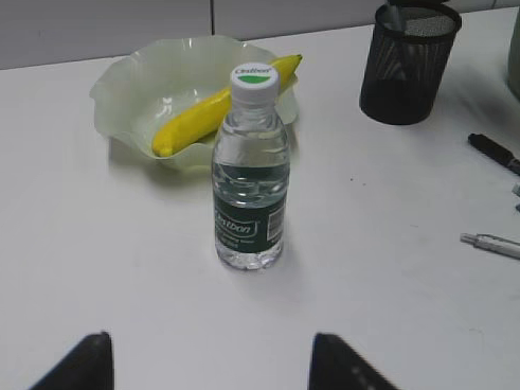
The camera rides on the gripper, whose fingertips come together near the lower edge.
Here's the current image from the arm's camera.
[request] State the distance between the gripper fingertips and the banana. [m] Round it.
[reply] 0.45 meters
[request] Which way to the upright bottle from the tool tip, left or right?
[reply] right
